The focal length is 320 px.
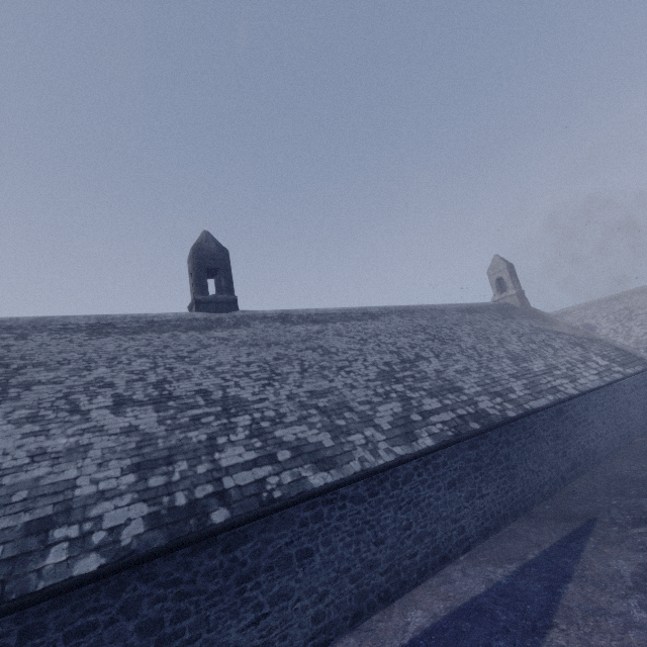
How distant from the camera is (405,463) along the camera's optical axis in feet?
28.3

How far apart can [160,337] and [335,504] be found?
8.28m

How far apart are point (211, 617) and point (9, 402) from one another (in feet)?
21.5

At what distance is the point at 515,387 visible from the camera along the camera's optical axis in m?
13.1

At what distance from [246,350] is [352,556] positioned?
723 cm

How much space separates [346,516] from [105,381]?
23.6 feet

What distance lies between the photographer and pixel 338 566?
700cm

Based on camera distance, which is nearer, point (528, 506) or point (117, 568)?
point (117, 568)

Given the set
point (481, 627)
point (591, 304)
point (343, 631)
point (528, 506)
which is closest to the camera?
point (481, 627)

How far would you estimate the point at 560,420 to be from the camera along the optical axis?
12836 millimetres

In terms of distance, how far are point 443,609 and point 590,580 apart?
3.18 metres

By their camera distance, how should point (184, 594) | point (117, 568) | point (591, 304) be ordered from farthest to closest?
point (591, 304)
point (184, 594)
point (117, 568)

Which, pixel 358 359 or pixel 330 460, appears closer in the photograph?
pixel 330 460

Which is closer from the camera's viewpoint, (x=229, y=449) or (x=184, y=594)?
(x=184, y=594)

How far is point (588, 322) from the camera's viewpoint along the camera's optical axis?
32.6 meters

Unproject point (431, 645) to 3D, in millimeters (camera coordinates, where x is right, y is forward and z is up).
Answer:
(1999, 6008, -5980)

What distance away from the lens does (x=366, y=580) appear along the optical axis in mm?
7215

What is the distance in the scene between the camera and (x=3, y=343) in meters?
9.51

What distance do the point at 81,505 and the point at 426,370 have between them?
1112 centimetres

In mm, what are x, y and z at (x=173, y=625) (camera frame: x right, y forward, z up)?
(-2505, 5398, -5036)

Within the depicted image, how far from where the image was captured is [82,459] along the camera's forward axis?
658cm

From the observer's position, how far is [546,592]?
6.76 metres

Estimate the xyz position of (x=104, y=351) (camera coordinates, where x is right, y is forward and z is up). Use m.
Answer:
(-6.86, 10.13, -0.87)
